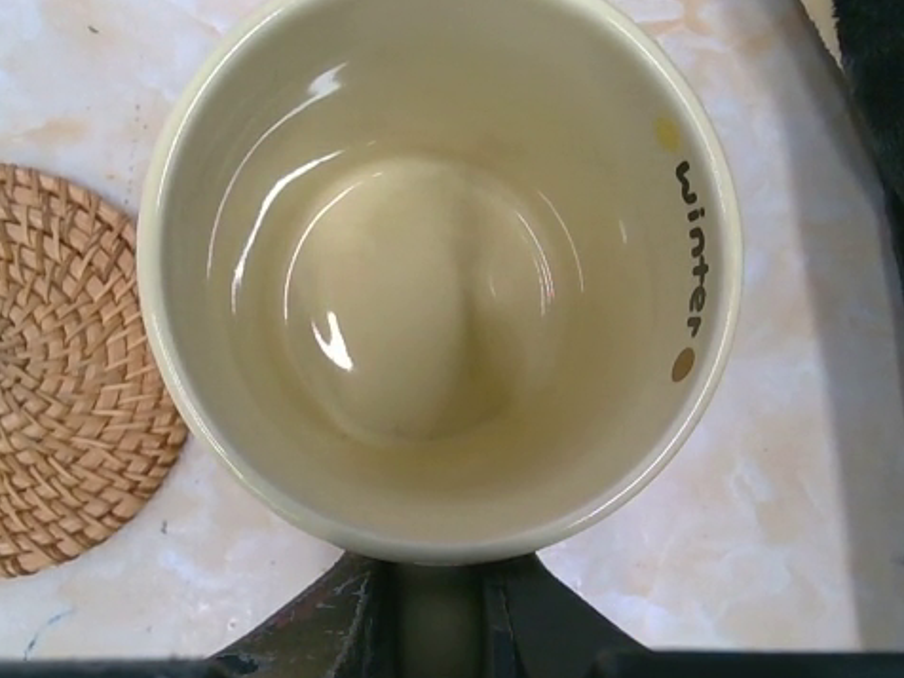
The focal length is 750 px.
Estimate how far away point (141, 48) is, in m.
0.205
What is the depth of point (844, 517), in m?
0.227
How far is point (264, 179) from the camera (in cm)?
11.9
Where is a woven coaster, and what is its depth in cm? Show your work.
Pixel: (21, 428)
Opposite edges: (21, 168), (21, 572)
Size in pixels = 572 - 168 = 404 px
True size ~ 10.5 cm
Depth = focal length * true size / size in pixels = 750 * 10.5 / 404 = 19.5 cm
